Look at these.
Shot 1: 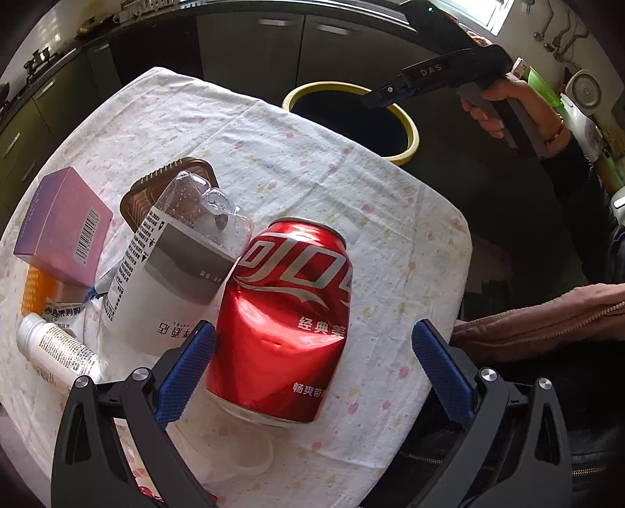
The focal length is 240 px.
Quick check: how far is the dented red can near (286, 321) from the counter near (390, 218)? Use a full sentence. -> The dented red can near (286, 321) and the counter near (390, 218) sit about 15 centimeters from each other.
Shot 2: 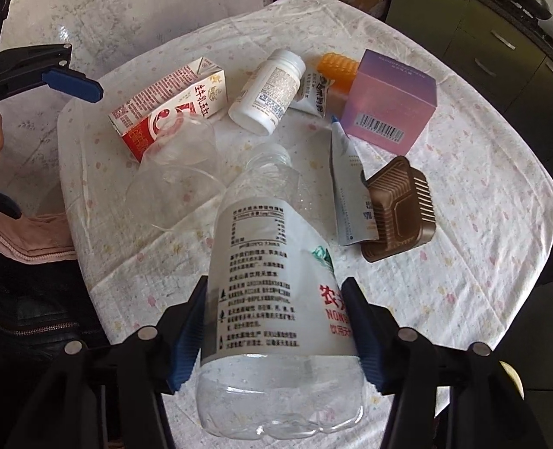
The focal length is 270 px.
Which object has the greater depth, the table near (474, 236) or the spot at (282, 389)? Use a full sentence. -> From the camera's viewpoint, the farther of the table near (474, 236) and the spot at (282, 389) is the table near (474, 236).
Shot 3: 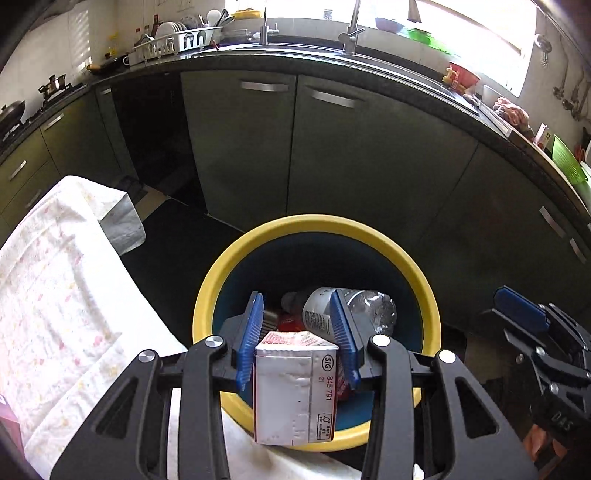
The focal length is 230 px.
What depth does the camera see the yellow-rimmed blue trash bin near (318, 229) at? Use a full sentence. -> The yellow-rimmed blue trash bin near (318, 229) appears at a camera distance of 25 centimeters.
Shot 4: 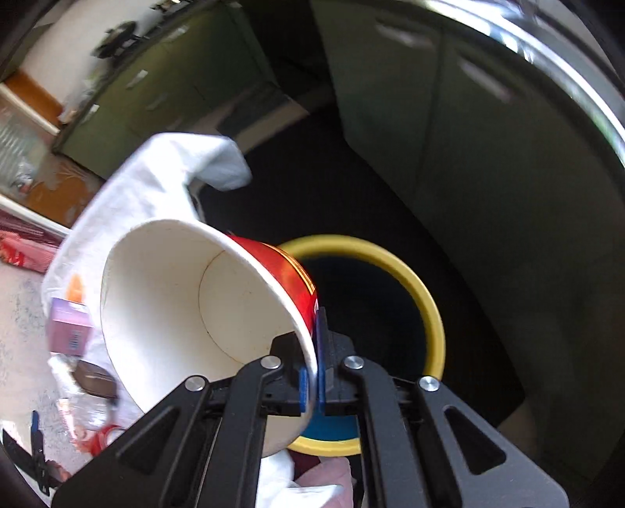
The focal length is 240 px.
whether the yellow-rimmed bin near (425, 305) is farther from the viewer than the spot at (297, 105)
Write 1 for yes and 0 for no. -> 0
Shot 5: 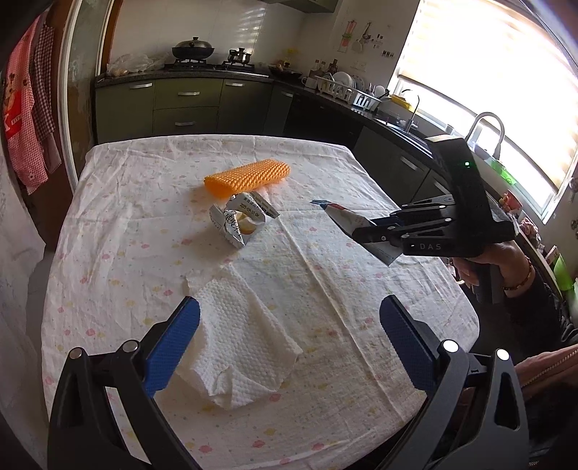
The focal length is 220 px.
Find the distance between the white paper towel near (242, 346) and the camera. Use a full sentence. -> Along the camera's viewing axis, the white paper towel near (242, 346) is 17 centimeters out.
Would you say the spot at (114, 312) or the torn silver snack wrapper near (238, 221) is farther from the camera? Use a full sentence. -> Of the spot at (114, 312) and the torn silver snack wrapper near (238, 221), the one sitting further away is the torn silver snack wrapper near (238, 221).
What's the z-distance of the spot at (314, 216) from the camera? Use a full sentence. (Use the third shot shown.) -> The estimated depth of the spot at (314, 216) from the camera is 25 centimeters.
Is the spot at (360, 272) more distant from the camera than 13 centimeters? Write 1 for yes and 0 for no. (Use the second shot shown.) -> 1
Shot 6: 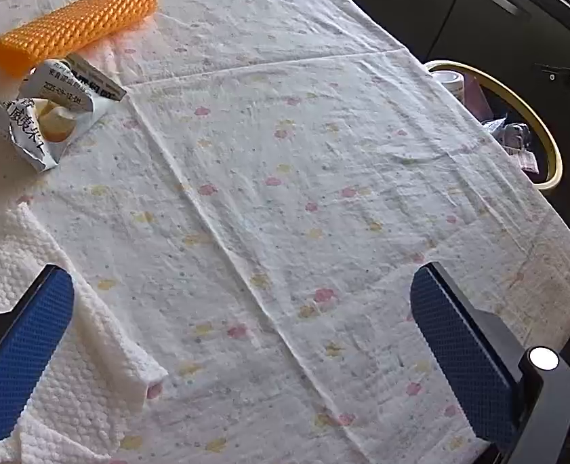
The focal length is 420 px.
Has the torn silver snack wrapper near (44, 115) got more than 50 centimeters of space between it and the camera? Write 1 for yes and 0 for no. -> 0
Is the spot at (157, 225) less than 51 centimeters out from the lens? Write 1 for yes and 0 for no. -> 1
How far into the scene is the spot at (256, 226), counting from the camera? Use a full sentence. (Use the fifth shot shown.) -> Looking through the camera, the spot at (256, 226) is about 26 centimeters away.
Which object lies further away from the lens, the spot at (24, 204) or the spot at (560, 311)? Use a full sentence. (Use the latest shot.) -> Given the spot at (24, 204) and the spot at (560, 311), the farther one from the lens is the spot at (560, 311).
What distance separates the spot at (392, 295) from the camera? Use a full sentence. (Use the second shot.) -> The distance from the camera to the spot at (392, 295) is 20 centimeters.
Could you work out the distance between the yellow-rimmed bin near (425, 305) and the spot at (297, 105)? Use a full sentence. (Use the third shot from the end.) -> Taking depth into account, the yellow-rimmed bin near (425, 305) and the spot at (297, 105) are 129 centimeters apart.
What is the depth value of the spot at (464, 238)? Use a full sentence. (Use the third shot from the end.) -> Looking through the camera, the spot at (464, 238) is about 58 centimeters away.
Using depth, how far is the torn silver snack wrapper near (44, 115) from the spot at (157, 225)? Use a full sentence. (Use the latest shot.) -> The distance separating the torn silver snack wrapper near (44, 115) and the spot at (157, 225) is roughly 9 centimeters.
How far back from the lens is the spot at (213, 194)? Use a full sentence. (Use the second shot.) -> The estimated depth of the spot at (213, 194) from the camera is 23 centimeters.
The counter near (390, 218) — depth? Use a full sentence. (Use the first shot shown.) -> The counter near (390, 218) has a depth from the camera of 22 centimeters.
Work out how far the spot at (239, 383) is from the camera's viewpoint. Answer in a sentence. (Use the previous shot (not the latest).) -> The distance between the camera and the spot at (239, 383) comes out to 14 centimeters.
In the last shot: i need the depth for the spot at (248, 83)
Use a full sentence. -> Along the camera's viewing axis, the spot at (248, 83) is 29 centimeters out.
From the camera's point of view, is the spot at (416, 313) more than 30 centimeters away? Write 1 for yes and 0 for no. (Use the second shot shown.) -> 0
